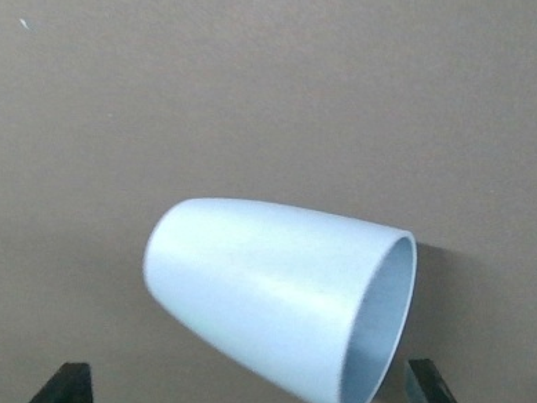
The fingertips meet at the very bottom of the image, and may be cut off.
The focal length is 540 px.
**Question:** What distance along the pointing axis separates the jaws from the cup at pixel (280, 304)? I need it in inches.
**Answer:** ~1.1 in

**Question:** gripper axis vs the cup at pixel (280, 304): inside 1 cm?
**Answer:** nope

